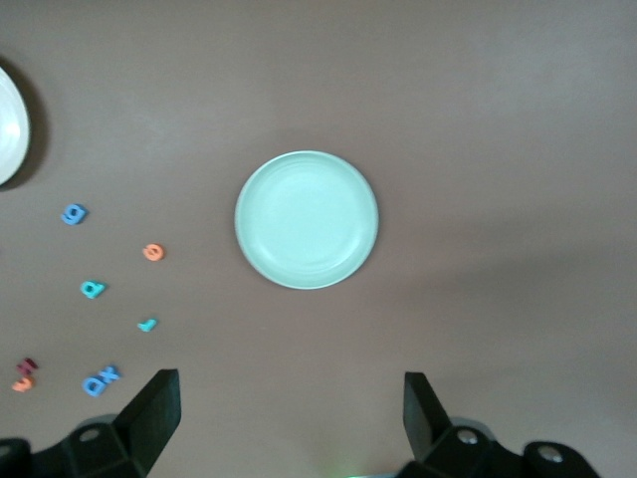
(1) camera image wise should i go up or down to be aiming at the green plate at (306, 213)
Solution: up
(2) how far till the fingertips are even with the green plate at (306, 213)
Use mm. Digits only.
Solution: 408
